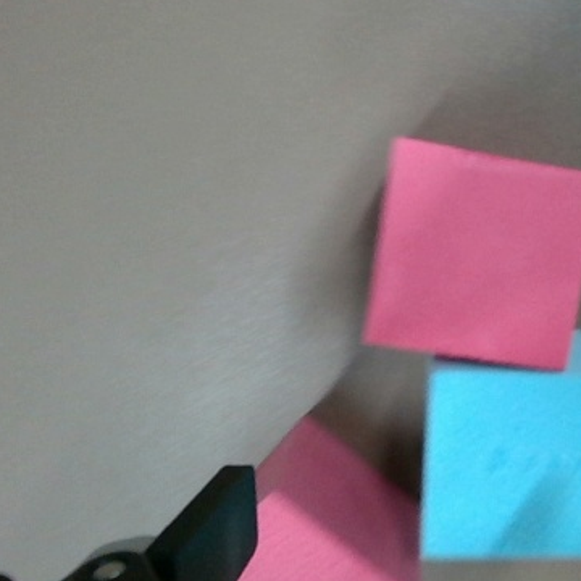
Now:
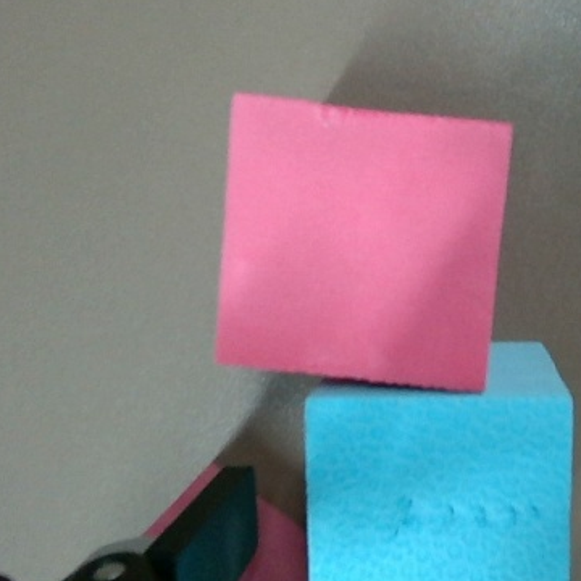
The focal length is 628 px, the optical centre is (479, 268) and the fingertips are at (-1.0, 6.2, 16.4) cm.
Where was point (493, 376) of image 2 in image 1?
[570, 360]
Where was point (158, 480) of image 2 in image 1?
[255, 429]
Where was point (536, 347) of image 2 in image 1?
out of view
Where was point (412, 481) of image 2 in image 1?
[506, 435]
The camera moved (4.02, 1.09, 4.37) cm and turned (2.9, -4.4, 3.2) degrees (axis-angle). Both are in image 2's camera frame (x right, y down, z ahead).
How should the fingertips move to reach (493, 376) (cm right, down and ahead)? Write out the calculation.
In image 1: (570, 360)
Lens distortion: small
Without the rotation = (570, 360) rotated by (-2.9, 4.4, -3.2) degrees = (627, 388)
Parallax in x = 627 - 493 = 134 px
Pixels from centre = 627 - 479 = 148 px
Depth = (focal length * move right - pixels from centre * move ahead) / parallax = (628 * 4.02 - 148 * 4.37) / 134 = (2524.56 - 646.76) / 134 = 1877.8 / 134 = 14.0 cm
Right of the camera = (x - centre x) * depth / focal length = (493 - 479) * 14.0 / 628 = 0.3 cm
Down from the camera = (y - centre y) * depth / focal length = (376 - 268) * 14.0 / 628 = 2.4 cm
From the fingertips = (right, down, depth) - fingertips = (0.3, 2.4, 14.0) - (-1.0, 6.2, 16.4) = (1.3, -3.8, -2.4) cm
Would the fingertips close on that exact spot? no
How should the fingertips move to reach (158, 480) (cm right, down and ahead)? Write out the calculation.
In image 1: (255, 429)
Lens distortion: small
Without the rotation = (255, 429) rotated by (-2.9, 4.4, -3.2) degrees = (315, 470)
Parallax in x = 315 - 158 = 157 px
Pixels from centre = 315 - 479 = -164 px
Depth = (focal length * move right - pixels from centre * move ahead) / parallax = (628 * 4.02 - (-164) * 4.37) / 157 = (2524.56 - (-716.68)) / 157 = 3241.24 / 157 = 20.6 cm
Right of the camera = (x - centre x) * depth / focal length = (158 - 479) * 20.6 / 628 = -10.5 cm
Down from the camera = (y - centre y) * depth / focal length = (480 - 268) * 20.6 / 628 = 7.0 cm
From the fingertips = (right, down, depth) - fingertips = (-10.5, 7.0, 20.6) - (-1.0, 6.2, 16.4) = (-9.5, 0.8, 4.2) cm
Would the fingertips close on that exact spot? no
